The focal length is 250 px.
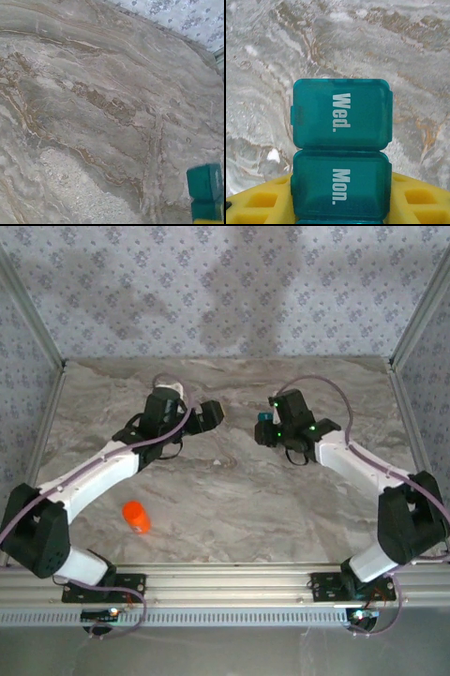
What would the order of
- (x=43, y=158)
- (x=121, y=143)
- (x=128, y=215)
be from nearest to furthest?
(x=43, y=158), (x=128, y=215), (x=121, y=143)

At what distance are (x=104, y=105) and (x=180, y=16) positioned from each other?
34.6 centimetres

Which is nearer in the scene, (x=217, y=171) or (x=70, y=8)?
(x=217, y=171)

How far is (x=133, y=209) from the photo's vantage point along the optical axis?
0.35 m

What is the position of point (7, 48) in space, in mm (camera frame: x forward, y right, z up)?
(325, -136, 82)

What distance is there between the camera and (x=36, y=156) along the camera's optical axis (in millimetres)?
291

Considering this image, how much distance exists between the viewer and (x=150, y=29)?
57.1 cm

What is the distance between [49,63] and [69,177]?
0.534 feet

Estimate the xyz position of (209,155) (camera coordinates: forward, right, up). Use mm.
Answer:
(522, 200, -90)

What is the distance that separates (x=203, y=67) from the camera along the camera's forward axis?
661 mm

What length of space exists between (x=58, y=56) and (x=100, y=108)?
0.10 m

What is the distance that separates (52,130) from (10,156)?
0.212 ft

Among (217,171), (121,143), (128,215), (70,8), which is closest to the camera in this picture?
(217,171)

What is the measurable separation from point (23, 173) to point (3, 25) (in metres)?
0.20

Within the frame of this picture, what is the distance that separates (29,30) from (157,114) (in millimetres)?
258

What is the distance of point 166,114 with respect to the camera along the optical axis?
0.48 metres

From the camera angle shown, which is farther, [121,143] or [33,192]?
[121,143]

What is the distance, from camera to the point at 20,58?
13.06 inches

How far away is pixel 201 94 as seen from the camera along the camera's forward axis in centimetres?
60.3

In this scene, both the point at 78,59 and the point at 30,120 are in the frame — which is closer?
the point at 30,120

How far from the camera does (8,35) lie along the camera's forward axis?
13.09 inches

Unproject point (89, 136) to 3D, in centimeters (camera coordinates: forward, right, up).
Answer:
(35.0, -3.2, -3.4)

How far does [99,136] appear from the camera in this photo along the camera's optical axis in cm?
36.1
